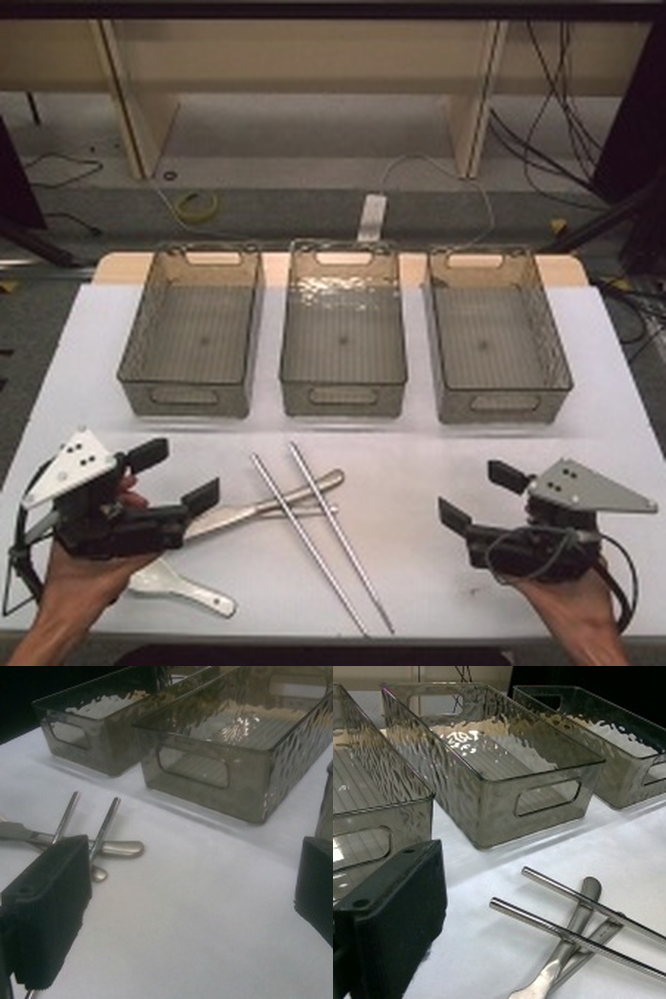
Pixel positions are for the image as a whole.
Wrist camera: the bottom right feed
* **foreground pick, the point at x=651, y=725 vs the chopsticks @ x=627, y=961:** chopsticks @ x=627, y=961
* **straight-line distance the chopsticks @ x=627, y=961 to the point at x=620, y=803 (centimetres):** 22.7
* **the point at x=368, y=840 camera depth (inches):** 12.0
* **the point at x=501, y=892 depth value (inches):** 10.9
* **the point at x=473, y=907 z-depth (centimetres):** 26.0
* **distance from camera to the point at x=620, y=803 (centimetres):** 39.7
